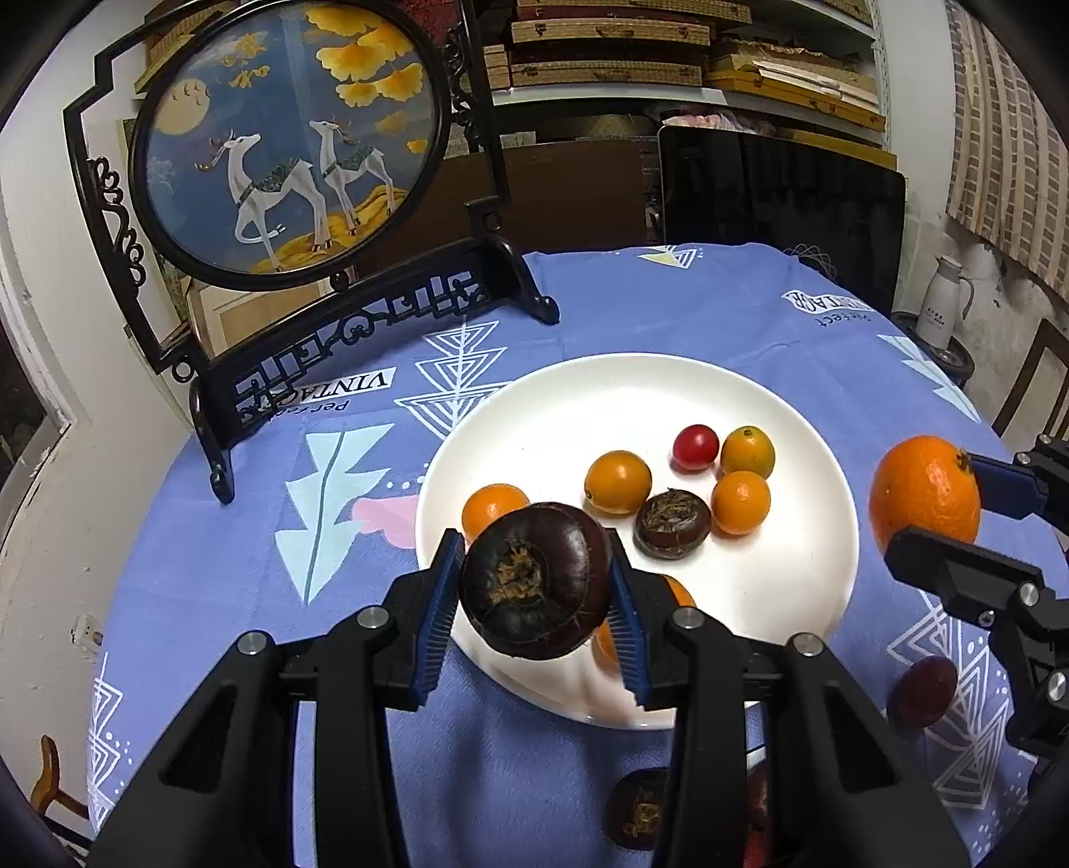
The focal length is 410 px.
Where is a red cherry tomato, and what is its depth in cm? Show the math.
Position in the image: (695, 447)
Endpoints: (695, 424), (695, 471)
Apparent size = 471 − 424 = 47 px
Physical size ≈ 2.9 cm
Depth = focal length × physical size / apparent size = 410 × 2.9 / 47 = 25.3 cm
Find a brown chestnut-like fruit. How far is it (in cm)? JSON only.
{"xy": [536, 585], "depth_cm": 9.4}
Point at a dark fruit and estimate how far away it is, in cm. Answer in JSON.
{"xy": [673, 523], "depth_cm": 20.1}
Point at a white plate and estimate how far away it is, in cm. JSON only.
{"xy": [777, 583], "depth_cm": 18.6}
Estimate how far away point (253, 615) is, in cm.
21.3
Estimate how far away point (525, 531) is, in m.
0.101
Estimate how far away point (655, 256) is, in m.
0.533
